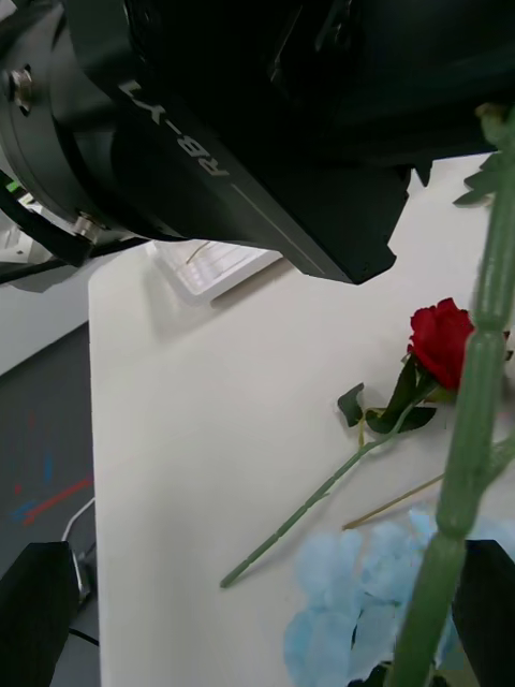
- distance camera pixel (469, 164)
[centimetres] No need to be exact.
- 60 centimeters.
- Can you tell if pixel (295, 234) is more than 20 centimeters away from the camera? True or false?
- False.
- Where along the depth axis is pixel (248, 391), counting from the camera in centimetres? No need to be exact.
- 48 centimeters.
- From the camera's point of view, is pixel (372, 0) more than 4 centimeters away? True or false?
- True.
